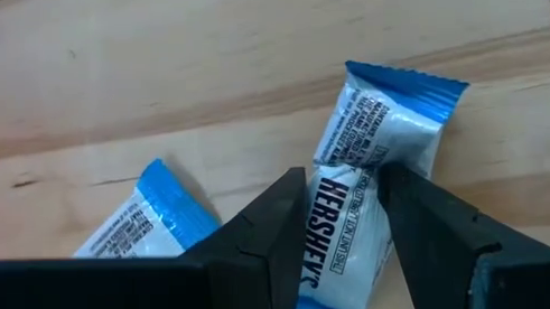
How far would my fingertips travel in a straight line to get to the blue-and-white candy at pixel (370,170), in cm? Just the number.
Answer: 1.2
